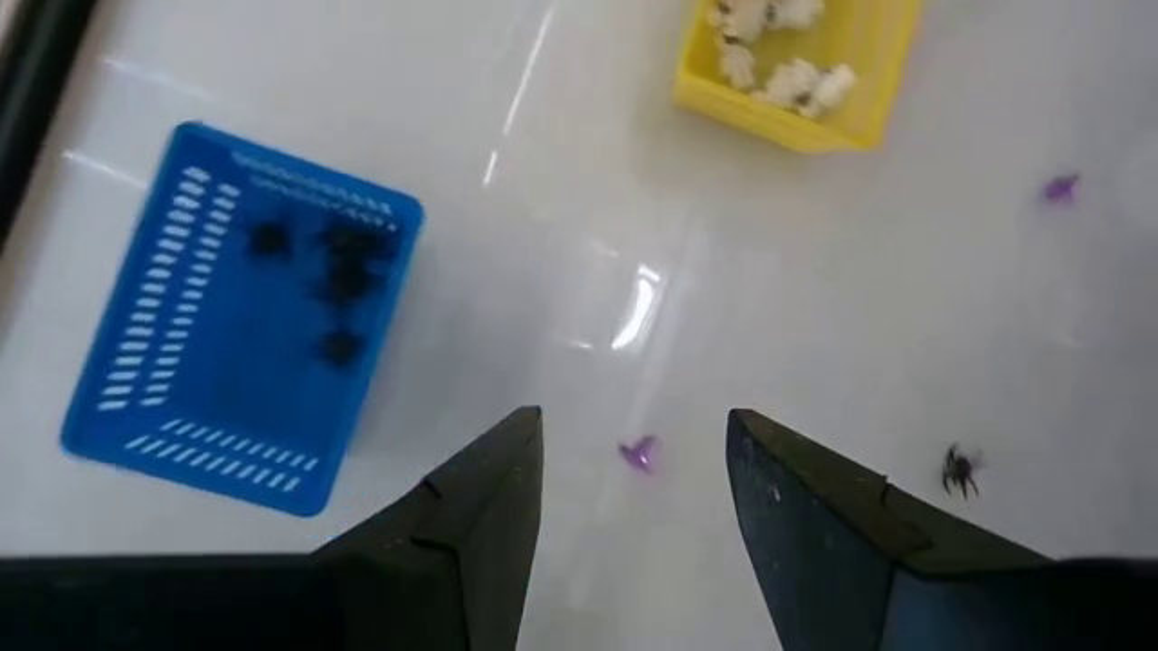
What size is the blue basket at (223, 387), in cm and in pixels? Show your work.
Actual size ≈ 15.0 cm
Edges: (189, 483), (301, 160)
Apparent size = √((301 - 189)² + (483 - 160)²) = 342 px
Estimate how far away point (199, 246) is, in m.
0.288
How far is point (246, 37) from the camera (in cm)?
31.3
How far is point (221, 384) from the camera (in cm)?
30.5
